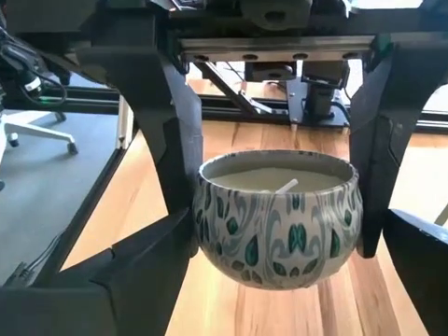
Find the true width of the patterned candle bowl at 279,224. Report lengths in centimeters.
5.5 cm
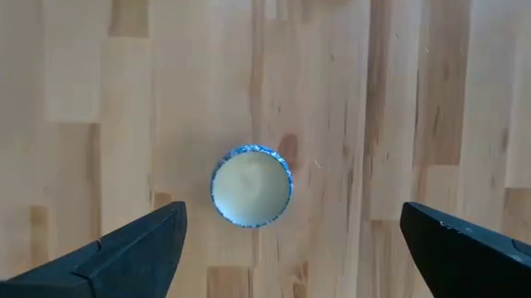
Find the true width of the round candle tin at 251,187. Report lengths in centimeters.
6.1 cm
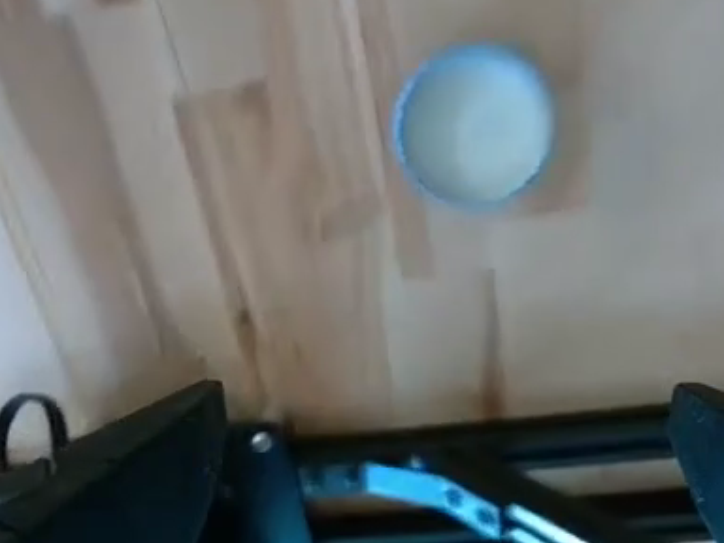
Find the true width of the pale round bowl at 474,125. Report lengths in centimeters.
6.4 cm
